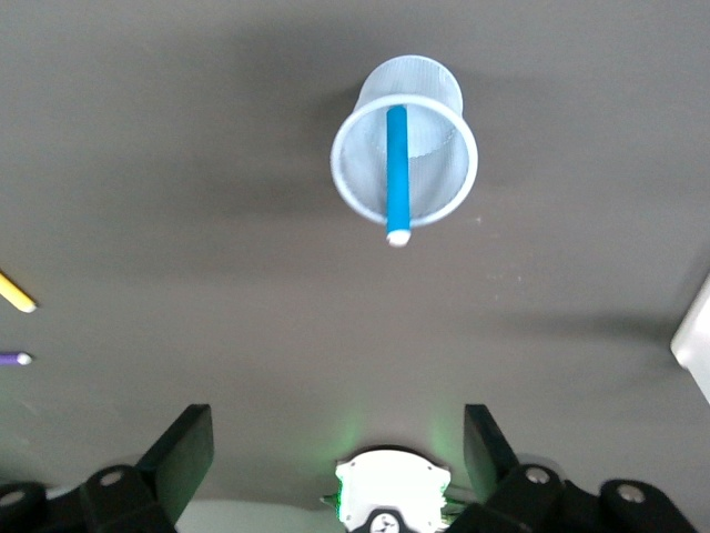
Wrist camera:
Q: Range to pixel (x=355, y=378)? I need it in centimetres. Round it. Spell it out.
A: fifty-eight centimetres
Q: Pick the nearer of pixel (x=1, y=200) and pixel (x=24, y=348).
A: pixel (x=1, y=200)
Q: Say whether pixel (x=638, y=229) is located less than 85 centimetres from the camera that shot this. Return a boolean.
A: true
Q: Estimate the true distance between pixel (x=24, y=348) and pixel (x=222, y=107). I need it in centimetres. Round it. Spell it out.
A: fifty-two centimetres
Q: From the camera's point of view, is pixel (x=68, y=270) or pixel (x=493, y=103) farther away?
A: pixel (x=68, y=270)
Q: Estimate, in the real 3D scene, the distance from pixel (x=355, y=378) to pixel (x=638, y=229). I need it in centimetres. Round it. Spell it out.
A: thirty-seven centimetres
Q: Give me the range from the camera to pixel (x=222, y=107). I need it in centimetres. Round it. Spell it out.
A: thirty-six centimetres
